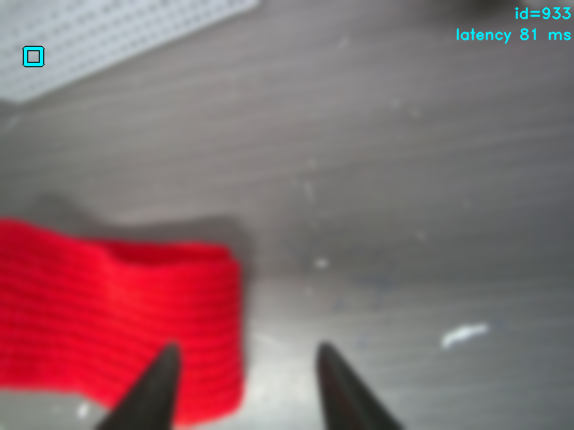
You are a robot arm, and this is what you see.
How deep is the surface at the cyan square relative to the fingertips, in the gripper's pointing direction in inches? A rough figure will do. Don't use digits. Six inches.
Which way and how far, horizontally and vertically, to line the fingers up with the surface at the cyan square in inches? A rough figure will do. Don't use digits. Seven inches left / four inches up.
